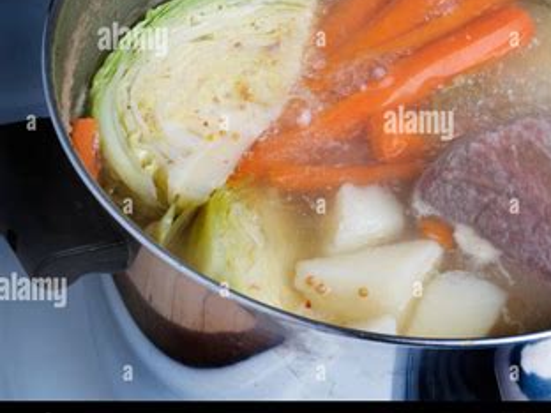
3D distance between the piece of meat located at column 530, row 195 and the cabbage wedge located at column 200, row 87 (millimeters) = 143
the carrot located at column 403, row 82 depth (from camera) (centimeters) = 78
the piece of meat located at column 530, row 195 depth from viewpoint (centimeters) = 74
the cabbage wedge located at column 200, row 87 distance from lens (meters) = 0.77
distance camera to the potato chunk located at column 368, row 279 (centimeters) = 71
